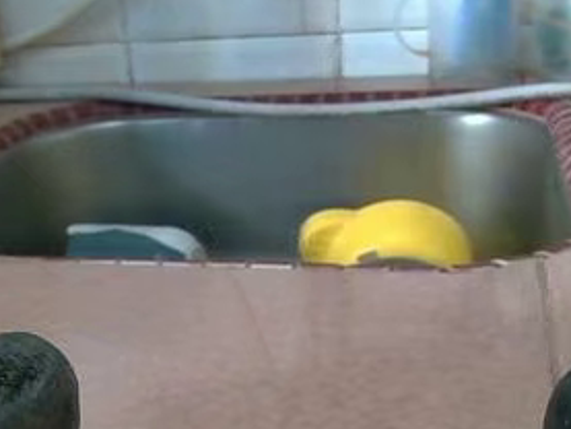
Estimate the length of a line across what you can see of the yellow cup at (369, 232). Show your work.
Real span ≈ 11.1 cm
Edge pixels: (299, 231), (464, 234)
Apparent span = √((464 − 299)² + (234 − 231)²) = 165 px
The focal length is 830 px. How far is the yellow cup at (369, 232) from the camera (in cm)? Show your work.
Depth = focal length × real span ÷ apparent span = 830 × 11.1 ÷ 165 = 55.8 cm
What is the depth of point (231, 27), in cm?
71.1
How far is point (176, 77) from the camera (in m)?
0.743
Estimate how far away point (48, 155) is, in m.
0.655
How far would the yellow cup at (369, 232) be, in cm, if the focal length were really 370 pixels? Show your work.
Depth = focal length × real span ÷ apparent span = 370 × 11.1 ÷ 165 = 24.9 cm
